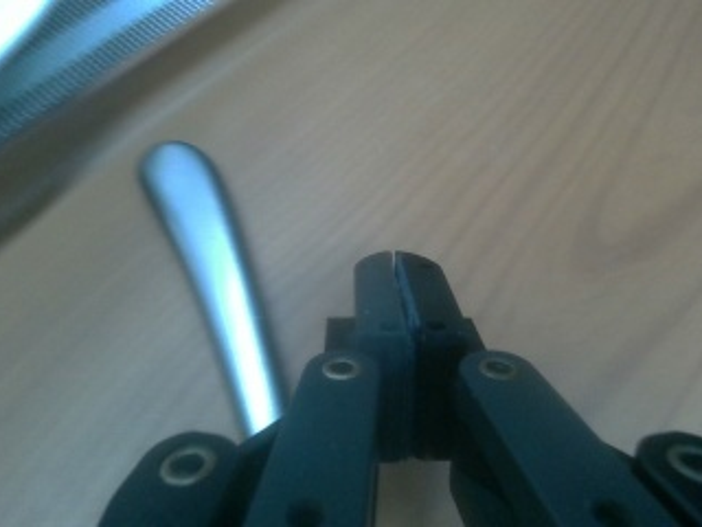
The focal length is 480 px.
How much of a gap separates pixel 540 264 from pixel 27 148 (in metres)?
0.131

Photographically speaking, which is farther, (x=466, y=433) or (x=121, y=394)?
(x=121, y=394)

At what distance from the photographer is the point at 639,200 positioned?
0.137 metres

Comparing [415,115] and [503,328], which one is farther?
[415,115]

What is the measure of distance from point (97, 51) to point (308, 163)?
71 millimetres

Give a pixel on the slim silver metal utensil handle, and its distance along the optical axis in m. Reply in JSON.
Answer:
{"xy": [211, 282], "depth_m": 0.112}

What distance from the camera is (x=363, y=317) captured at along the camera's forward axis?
0.081 metres

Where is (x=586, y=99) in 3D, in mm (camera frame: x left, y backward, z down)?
(-74, -150, -52)

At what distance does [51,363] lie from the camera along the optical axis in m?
0.102

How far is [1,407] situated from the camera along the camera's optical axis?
98 mm

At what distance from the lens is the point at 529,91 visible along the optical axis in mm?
149

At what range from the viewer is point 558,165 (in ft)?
0.455

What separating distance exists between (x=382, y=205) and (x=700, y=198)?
96 mm

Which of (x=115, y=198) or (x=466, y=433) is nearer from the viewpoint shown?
(x=466, y=433)

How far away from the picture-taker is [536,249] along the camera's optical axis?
0.416 feet

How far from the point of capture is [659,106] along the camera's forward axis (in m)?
0.153

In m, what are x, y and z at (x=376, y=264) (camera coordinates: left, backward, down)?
(-0.005, -0.098, 0.000)
